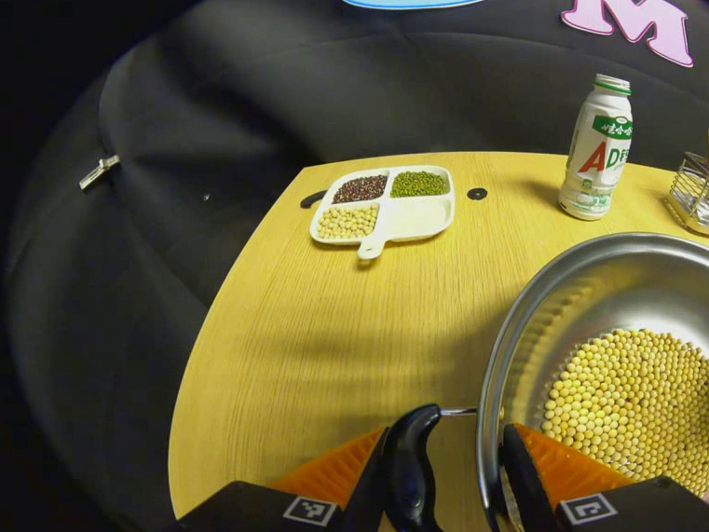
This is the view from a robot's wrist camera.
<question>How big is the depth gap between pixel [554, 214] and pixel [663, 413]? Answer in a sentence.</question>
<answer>Relative to pixel [663, 413], pixel [554, 214] is further back by 7.5 inches.</answer>
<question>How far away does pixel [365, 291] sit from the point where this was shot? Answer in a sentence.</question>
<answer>The image puts pixel [365, 291] at a depth of 10.4 inches.</answer>
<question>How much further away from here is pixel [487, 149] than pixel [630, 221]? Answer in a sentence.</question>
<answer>Behind pixel [630, 221], at a greater camera distance, sits pixel [487, 149], by 9.9 inches.</answer>
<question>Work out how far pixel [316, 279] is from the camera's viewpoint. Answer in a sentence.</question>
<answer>In this image, the depth of pixel [316, 279] is roughly 11.4 inches.</answer>
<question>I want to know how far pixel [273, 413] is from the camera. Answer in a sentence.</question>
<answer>Pixel [273, 413] is at a depth of 7.7 inches.</answer>
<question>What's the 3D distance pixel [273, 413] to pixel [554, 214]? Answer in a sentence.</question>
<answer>The real-world distance between pixel [273, 413] and pixel [554, 214] is approximately 14.3 inches.</answer>
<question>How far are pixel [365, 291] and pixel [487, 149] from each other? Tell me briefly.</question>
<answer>Straight-line distance, pixel [365, 291] to pixel [487, 149]: 17.2 inches.</answer>
